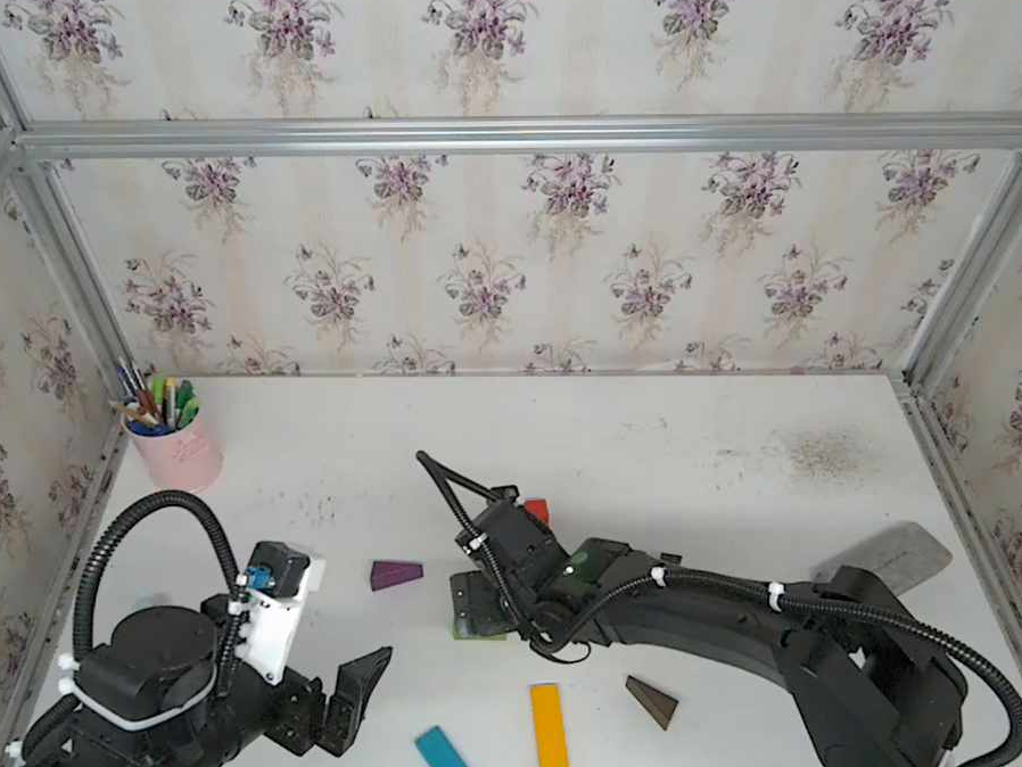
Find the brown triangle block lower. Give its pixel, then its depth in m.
(661, 707), 0.882 m
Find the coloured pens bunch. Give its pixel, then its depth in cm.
(150, 405), 104.1 cm
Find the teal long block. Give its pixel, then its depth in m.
(434, 743), 0.871 m
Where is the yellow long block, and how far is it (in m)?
(544, 699), 0.907 m
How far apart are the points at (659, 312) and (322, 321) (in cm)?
48.5
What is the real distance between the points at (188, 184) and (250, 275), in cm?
15.1
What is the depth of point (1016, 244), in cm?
106.5
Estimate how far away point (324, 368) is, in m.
1.238
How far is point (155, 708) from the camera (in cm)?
46.3
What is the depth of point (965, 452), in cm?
118.8
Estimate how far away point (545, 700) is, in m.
0.904
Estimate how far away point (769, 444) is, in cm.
114.7
